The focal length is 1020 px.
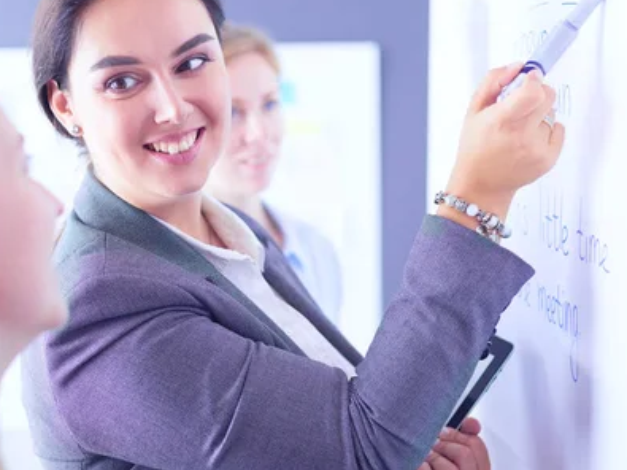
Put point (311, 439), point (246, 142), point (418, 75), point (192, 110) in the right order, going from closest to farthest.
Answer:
point (311, 439) < point (192, 110) < point (246, 142) < point (418, 75)

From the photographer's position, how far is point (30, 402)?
1.05m

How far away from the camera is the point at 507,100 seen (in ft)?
3.11

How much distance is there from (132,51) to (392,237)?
2.09 metres

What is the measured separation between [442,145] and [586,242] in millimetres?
716

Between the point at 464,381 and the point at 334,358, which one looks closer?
the point at 464,381

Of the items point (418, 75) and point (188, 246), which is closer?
point (188, 246)

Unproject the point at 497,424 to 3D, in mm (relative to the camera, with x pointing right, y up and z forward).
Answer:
(249, -257, 1398)

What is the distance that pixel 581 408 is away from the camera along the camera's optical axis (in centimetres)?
104

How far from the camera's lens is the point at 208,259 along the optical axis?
3.62 feet

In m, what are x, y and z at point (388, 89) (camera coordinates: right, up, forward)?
(0.22, 0.43, 3.03)

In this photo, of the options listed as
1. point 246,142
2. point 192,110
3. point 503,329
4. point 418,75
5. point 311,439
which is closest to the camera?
point 311,439

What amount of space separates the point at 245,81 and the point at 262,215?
0.93 ft

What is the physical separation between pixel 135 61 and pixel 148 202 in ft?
0.51

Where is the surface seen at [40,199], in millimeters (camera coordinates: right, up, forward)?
(-207, 27, 766)

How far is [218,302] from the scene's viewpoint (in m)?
1.00

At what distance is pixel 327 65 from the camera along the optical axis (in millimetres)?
3012

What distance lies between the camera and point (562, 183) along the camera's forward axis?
1078 millimetres

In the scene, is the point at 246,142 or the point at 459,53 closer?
the point at 459,53

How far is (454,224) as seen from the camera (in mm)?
923

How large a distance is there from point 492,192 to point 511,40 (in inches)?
14.8

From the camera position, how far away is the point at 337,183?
10.1ft

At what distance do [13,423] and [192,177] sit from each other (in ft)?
7.35
